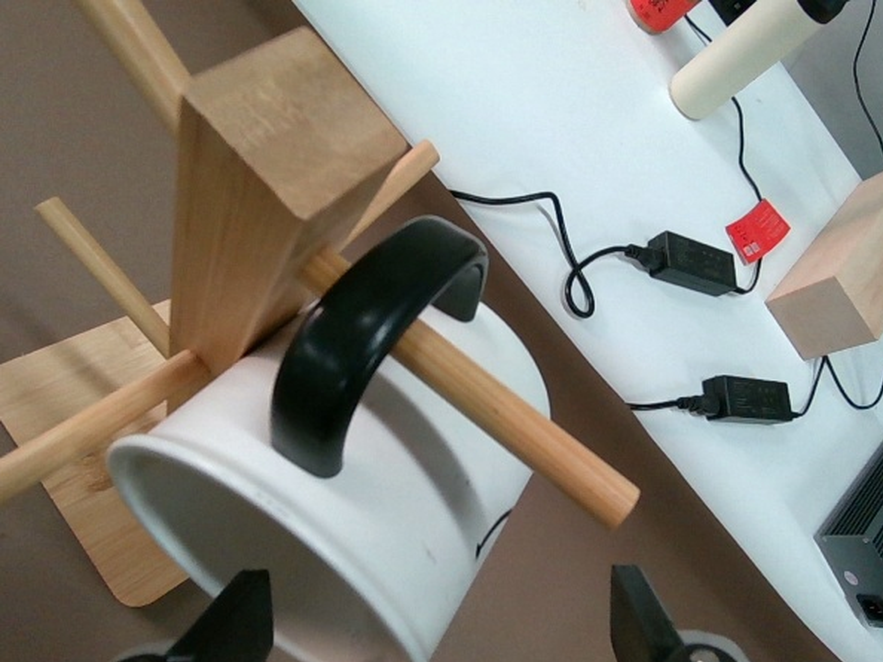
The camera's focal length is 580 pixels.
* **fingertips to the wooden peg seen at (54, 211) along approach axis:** 6.2cm.
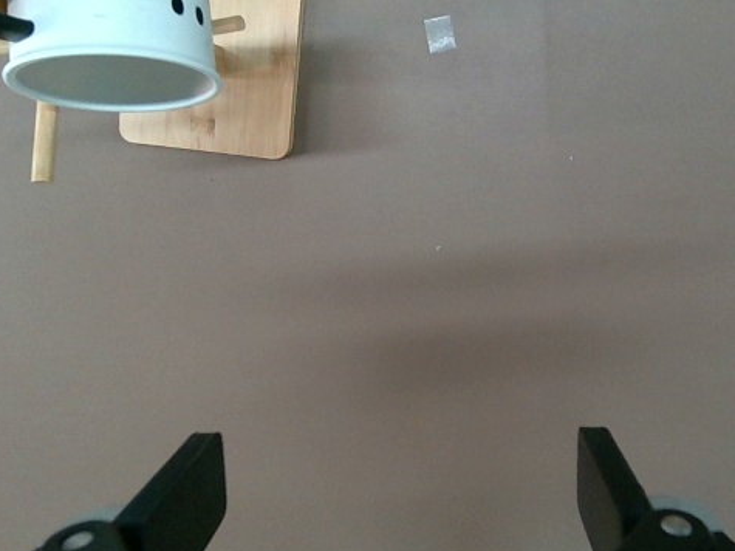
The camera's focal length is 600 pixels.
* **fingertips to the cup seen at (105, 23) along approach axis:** 10.7cm.
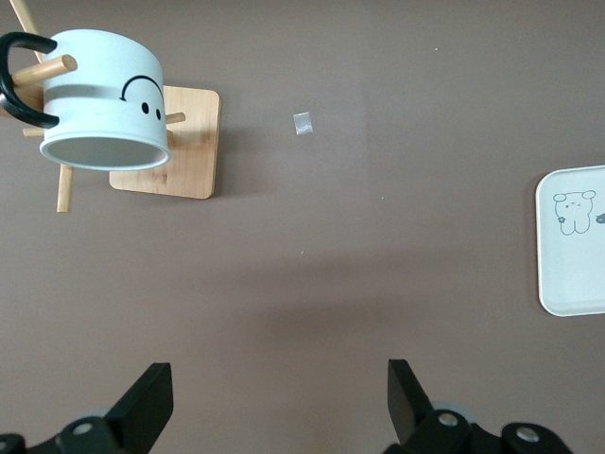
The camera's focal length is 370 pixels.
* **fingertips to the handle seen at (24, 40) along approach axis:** 10.4cm.
